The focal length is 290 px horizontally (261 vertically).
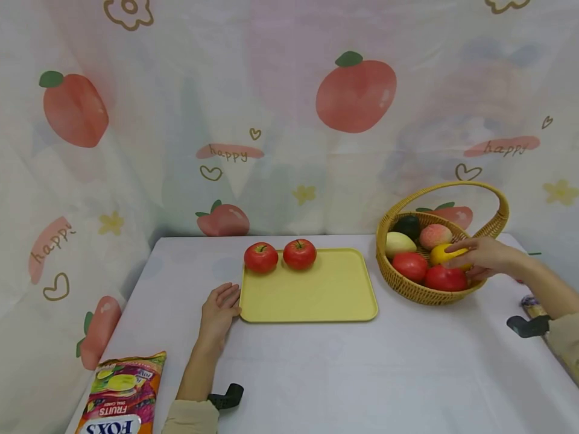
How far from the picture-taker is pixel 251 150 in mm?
647

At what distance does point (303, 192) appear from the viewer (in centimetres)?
72.1

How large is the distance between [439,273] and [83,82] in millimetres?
845

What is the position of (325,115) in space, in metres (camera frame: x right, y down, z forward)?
(0.071, -0.226, 0.587)

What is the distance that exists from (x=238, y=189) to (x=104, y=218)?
1.031 feet

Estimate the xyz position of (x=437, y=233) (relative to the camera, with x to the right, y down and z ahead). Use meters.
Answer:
(0.367, 0.045, 0.742)

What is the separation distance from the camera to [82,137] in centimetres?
57.0

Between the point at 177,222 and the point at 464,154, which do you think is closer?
the point at 464,154

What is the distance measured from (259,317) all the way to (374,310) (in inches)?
9.91

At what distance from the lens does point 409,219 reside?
764mm

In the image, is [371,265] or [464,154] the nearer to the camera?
[464,154]

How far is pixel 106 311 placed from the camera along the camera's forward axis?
23.65 inches

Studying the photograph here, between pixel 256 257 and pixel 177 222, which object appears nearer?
pixel 256 257

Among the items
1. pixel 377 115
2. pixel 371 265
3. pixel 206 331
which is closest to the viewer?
pixel 206 331

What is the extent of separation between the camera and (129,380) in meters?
0.513

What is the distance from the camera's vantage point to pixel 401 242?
718 millimetres

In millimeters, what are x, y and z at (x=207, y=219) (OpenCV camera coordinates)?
(-234, 8, 817)

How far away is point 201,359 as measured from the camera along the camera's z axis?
0.497 meters

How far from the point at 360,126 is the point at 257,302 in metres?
0.477

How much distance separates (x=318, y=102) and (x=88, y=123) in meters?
0.472

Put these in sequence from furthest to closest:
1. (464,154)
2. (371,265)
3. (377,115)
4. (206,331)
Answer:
(371,265) > (464,154) > (377,115) > (206,331)

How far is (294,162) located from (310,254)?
9.74 inches

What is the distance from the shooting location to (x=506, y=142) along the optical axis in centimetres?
63.2
